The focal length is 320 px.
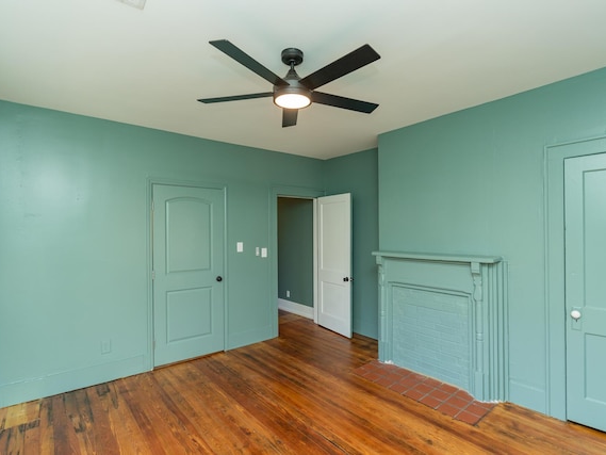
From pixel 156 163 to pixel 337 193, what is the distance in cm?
262

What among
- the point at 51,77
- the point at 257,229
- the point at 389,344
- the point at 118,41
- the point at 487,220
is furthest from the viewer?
the point at 257,229

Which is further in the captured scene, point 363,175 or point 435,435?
point 363,175

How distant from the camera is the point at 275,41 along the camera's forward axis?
197 cm

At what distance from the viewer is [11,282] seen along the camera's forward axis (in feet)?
9.68

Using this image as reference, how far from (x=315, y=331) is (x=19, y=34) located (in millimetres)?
4437

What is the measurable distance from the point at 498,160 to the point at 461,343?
5.84 ft

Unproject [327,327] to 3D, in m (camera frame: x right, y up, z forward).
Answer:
(0.39, -1.57, 4.93)

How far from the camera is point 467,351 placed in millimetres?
2974

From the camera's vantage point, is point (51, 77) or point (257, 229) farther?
point (257, 229)

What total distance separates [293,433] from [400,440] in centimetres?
81

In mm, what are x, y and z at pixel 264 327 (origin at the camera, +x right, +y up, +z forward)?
(-543, -1433, 4542)

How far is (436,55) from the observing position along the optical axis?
6.98 ft

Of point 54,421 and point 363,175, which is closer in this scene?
point 54,421

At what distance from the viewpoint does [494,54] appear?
2.12 m

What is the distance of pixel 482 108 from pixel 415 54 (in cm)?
127

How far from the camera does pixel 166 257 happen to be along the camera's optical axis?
12.3ft

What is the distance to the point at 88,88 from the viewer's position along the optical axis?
8.81 ft

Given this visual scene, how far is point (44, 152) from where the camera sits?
3114mm

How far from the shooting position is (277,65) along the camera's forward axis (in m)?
2.26

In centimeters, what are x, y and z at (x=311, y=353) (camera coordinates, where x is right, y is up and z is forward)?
(11, -160, 401)

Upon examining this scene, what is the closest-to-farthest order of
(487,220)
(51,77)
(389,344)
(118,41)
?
(118,41) < (51,77) < (487,220) < (389,344)

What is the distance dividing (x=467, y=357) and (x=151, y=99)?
3.78 metres
